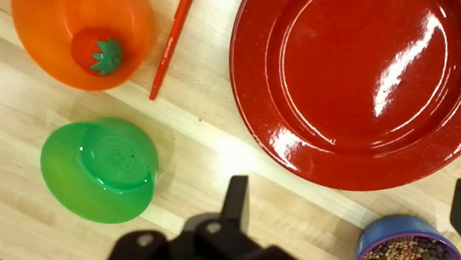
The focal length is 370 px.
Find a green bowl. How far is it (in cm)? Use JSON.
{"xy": [98, 153], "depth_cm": 43.0}
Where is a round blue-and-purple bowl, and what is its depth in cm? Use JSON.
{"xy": [395, 227], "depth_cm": 40.5}
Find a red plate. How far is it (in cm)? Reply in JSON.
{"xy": [374, 47], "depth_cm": 35.9}
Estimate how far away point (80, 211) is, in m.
0.41
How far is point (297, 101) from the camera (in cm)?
38.5
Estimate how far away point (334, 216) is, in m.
0.45
